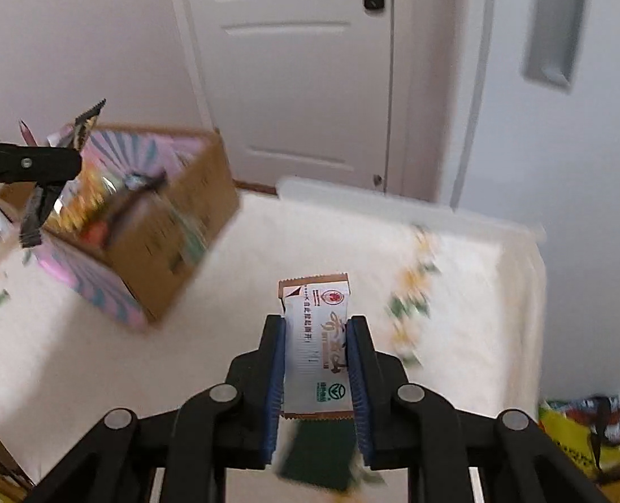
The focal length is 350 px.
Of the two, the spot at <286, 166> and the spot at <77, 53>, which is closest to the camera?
The spot at <77, 53> is closest.
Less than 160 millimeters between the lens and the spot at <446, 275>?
No.
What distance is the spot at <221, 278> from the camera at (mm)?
The spot at <221, 278> sits about 315 millimeters away.
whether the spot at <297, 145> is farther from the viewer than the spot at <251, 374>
Yes.
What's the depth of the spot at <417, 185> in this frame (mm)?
Approximately 1288 millimeters.
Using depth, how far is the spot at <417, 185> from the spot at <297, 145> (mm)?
505 millimeters or so.
